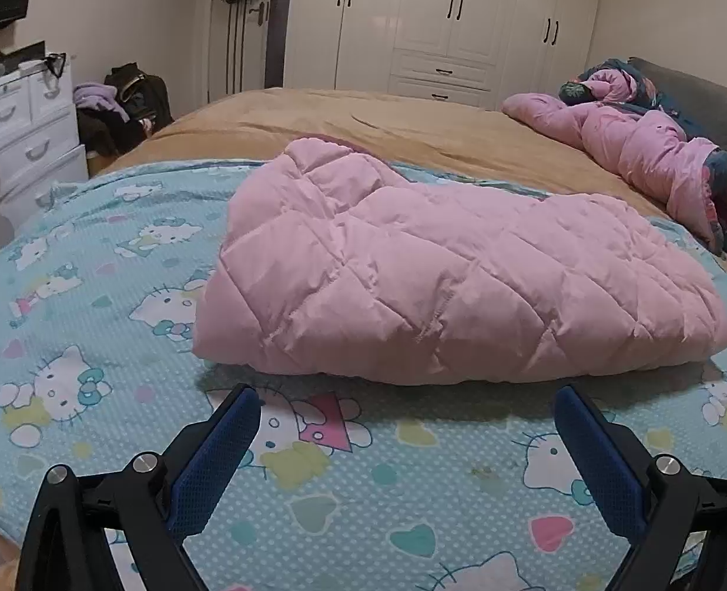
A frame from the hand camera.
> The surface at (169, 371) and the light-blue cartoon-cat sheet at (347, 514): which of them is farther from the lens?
That's the surface at (169, 371).
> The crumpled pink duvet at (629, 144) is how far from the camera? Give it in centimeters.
The depth is 85 centimeters.
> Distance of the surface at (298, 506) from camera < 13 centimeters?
No.
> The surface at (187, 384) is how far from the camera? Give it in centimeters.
It's roughly 25 centimeters from the lens.
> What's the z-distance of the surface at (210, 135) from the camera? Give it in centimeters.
The camera is 80 centimeters from the surface at (210, 135).
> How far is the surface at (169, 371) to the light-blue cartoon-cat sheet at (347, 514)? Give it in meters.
Close to 0.18 meters.
